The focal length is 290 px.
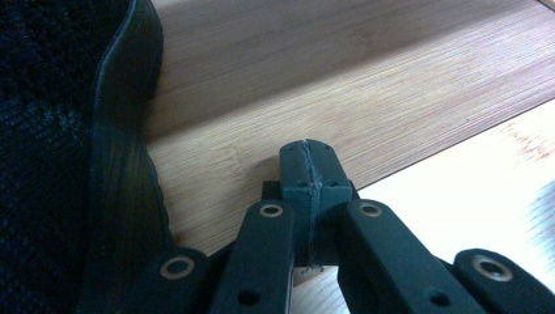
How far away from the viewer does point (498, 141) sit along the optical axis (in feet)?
0.40

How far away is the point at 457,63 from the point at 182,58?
14.3 cm

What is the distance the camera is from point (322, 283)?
90 mm

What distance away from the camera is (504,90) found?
13.5cm

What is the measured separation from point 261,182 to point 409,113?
2.95 inches

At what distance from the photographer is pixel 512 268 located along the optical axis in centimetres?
5.5

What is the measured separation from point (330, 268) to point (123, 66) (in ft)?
0.35

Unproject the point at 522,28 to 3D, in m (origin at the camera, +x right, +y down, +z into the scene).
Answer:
(0.134, -0.071, 0.154)

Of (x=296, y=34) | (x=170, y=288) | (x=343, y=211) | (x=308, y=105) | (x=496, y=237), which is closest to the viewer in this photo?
(x=170, y=288)

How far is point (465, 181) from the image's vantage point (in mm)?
114

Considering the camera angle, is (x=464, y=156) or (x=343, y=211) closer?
(x=343, y=211)

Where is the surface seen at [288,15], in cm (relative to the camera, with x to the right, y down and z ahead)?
(0.6, -8.3, 16.5)

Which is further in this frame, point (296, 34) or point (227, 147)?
point (296, 34)

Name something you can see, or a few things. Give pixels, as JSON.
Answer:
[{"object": "dark shoe", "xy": [67, 162]}]

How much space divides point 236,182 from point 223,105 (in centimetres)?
4.1

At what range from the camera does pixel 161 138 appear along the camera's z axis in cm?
12.7

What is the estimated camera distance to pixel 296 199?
0.254ft

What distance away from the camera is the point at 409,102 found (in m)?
0.13
